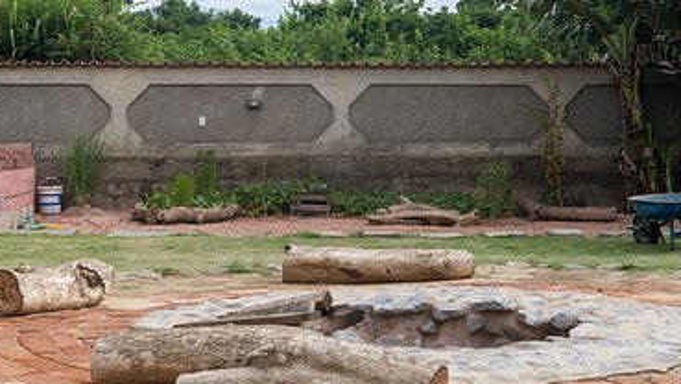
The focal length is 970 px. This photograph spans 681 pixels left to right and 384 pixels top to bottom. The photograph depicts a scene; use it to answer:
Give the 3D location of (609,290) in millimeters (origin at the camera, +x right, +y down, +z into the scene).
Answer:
(2010, 734, 7297)

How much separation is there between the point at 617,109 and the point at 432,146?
3.36 metres

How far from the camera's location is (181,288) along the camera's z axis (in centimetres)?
744

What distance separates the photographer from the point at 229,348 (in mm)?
3912

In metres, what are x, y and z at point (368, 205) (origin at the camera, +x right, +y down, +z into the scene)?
(0.47, 0.23, 16.55)

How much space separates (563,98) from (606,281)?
973cm

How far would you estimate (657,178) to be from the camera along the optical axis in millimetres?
16476

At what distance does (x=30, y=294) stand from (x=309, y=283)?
2.46m

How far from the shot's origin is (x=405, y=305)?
241 inches

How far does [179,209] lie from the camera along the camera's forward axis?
1508 cm

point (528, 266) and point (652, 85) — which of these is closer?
point (528, 266)

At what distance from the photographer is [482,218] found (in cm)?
1603

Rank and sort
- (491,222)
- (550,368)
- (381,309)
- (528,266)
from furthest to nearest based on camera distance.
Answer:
(491,222) → (528,266) → (381,309) → (550,368)

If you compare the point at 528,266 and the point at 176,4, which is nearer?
the point at 528,266

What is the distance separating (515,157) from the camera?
56.5 feet

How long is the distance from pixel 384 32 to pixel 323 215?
48.9 ft

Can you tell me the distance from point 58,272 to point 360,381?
3.30 meters

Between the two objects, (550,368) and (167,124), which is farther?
(167,124)

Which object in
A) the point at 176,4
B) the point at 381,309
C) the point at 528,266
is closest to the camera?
the point at 381,309

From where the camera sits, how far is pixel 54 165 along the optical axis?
55.3ft

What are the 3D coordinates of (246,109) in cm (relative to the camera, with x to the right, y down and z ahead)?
(-168, -147, 1724)

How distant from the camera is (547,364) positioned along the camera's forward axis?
4.50m

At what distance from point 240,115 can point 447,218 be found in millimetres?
4404
